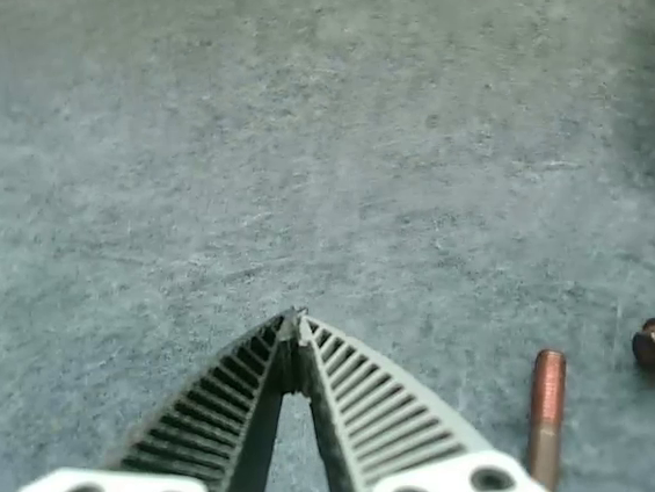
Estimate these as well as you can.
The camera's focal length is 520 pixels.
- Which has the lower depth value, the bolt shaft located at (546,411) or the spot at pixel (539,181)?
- The bolt shaft located at (546,411).
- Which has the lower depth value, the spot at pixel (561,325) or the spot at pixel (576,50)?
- The spot at pixel (561,325).
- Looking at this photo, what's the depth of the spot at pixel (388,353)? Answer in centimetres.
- Approximately 19.1 cm.
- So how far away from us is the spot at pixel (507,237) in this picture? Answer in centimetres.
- Approximately 21.6 cm.
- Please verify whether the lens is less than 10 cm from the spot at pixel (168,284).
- No.
